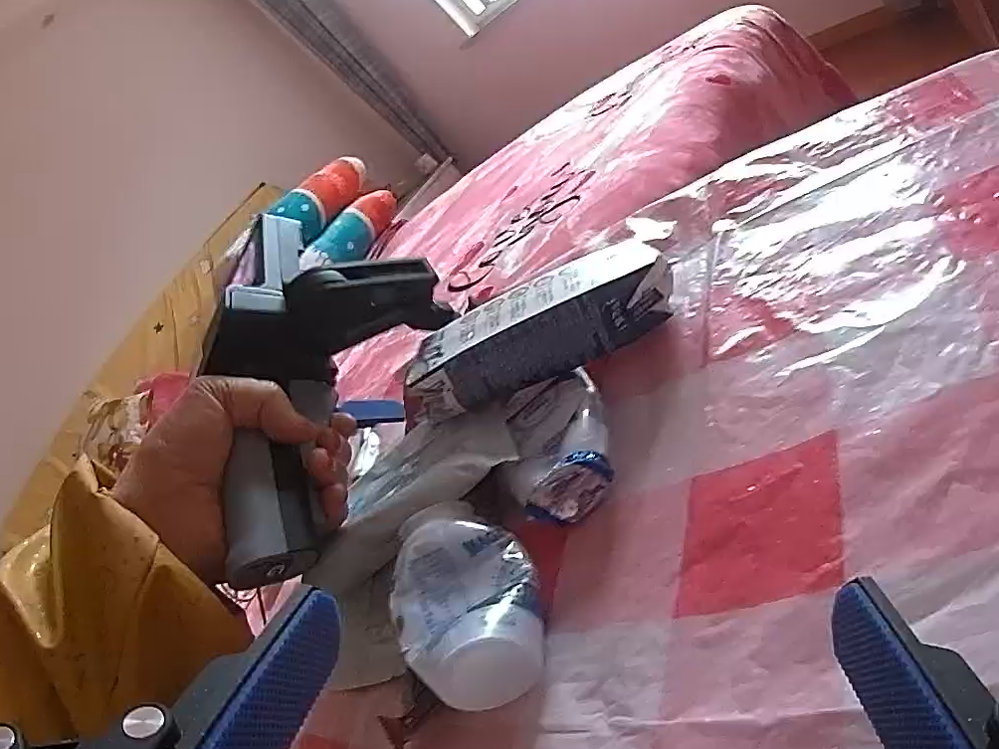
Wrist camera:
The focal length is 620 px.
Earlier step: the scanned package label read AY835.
Operator: I'm wondering how far the grey wrapper @ (x=428, y=481) is from the red-and-white checked plastic cloth @ (x=935, y=397). Roughly is fine. Write numbers in words.
Robot: Two hundred two millimetres.
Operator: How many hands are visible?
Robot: There is one hand visible.
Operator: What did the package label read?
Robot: AY835
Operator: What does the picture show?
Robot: A hand in a mustard-yellow sleeve holds a black and grey gripper device near a carton, a white bottle and some packaging on a red-and-white checked plastic cloth.
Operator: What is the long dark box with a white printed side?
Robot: It is a carton.
